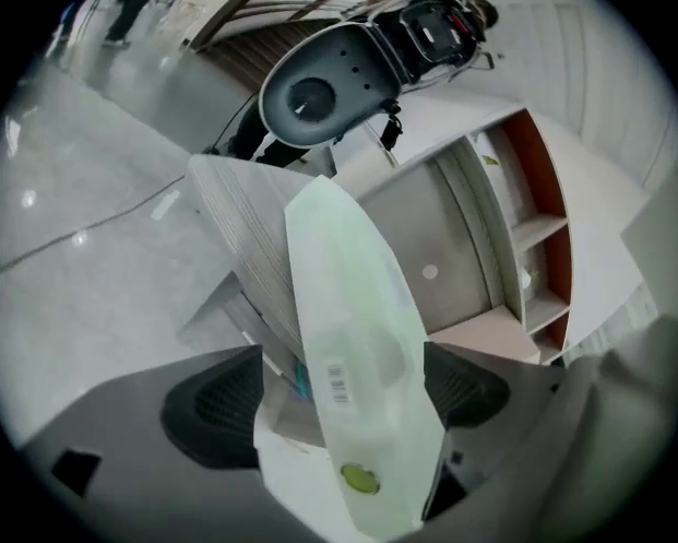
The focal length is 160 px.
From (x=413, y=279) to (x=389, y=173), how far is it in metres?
0.349

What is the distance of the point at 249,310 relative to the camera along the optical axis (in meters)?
0.482

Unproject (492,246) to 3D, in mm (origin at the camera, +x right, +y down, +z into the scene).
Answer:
(470, -74, 387)

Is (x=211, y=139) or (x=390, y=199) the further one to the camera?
(x=211, y=139)

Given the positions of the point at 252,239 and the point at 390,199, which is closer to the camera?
the point at 252,239

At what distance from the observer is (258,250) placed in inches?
4.95

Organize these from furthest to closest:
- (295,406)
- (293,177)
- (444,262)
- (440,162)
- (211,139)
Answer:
(211,139)
(295,406)
(444,262)
(440,162)
(293,177)

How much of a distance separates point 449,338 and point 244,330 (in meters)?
0.718

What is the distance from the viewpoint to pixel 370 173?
1.681 meters

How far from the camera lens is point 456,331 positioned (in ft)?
1.729

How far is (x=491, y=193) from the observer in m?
0.272

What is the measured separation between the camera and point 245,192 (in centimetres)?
13.5

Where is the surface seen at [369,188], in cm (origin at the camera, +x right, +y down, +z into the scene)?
(7.1, -19.5, 35.6)

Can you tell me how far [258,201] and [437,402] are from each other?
205mm

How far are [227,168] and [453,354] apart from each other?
215 mm

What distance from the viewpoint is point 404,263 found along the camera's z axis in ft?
1.699

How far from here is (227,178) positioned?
0.121 m

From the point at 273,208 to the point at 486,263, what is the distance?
597 mm

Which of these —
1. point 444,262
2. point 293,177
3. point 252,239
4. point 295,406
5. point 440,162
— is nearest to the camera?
point 252,239

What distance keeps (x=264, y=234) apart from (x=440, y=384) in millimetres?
162

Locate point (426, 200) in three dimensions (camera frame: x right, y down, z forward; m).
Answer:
(0.255, -0.208, 0.423)

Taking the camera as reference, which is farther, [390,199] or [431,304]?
[431,304]

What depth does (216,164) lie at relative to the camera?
114 millimetres
